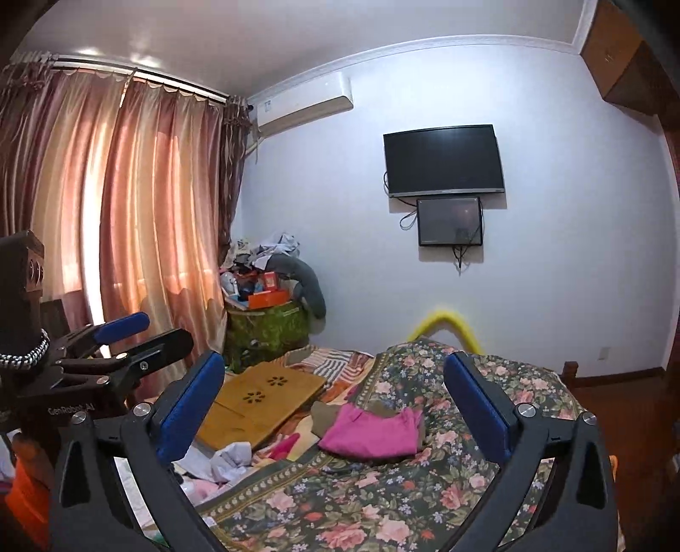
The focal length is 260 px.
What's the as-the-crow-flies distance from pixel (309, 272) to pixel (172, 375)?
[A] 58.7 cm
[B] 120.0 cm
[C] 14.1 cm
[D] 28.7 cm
B
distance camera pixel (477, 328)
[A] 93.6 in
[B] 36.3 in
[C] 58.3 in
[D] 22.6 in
C
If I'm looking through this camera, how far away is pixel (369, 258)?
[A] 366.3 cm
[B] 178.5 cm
B
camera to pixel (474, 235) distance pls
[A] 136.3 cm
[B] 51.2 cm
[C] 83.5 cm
A
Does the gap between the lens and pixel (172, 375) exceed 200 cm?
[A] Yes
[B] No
B
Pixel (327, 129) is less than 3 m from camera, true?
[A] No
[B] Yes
B
